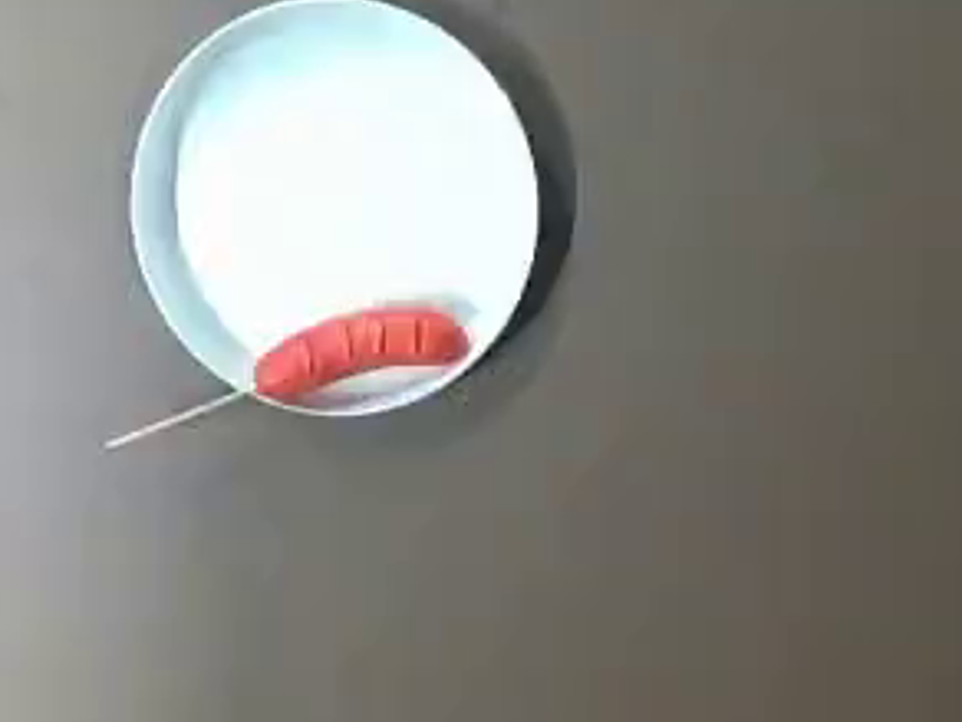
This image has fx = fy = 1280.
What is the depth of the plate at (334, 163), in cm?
58.6
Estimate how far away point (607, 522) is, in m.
0.622
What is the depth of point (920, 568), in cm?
61.7
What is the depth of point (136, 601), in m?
0.649
